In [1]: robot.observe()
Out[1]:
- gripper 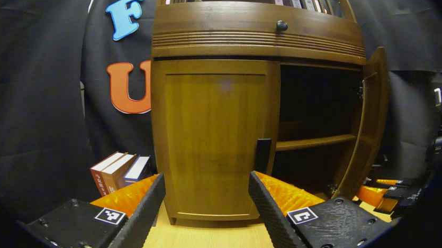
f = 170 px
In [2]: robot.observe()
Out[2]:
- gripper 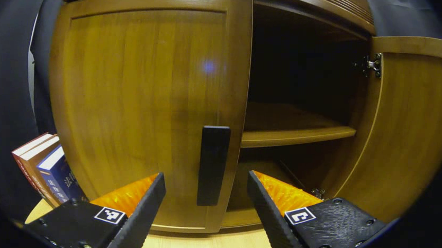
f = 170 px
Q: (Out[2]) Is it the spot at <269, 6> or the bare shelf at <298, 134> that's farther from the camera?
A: the bare shelf at <298, 134>
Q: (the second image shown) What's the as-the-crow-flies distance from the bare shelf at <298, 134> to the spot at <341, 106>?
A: 16.7 centimetres
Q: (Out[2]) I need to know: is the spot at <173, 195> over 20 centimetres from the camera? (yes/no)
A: yes
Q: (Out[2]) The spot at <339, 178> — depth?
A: 31.9 centimetres
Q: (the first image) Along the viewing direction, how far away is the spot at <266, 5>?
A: 29.0 centimetres
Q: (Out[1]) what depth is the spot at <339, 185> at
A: 44.8 centimetres
